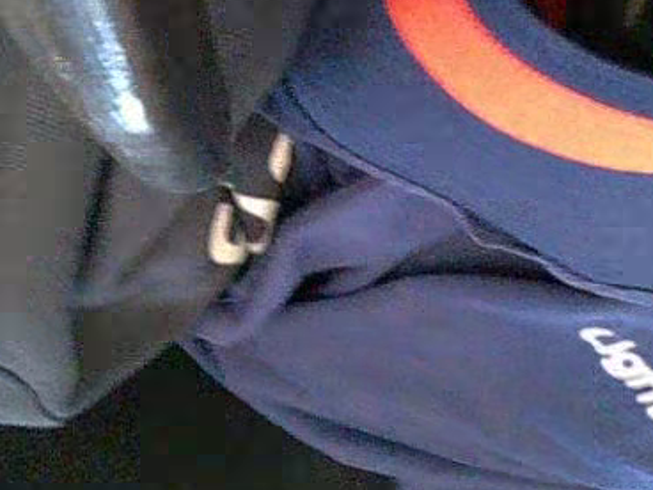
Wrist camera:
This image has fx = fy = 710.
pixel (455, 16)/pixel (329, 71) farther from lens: Pixel (329, 71)
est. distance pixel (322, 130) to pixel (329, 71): 1.2 centimetres
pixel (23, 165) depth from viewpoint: 10.5 centimetres
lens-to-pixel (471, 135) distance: 10.1 centimetres
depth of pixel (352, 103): 11.0 centimetres
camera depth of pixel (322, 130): 11.9 centimetres
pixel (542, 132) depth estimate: 9.2 centimetres
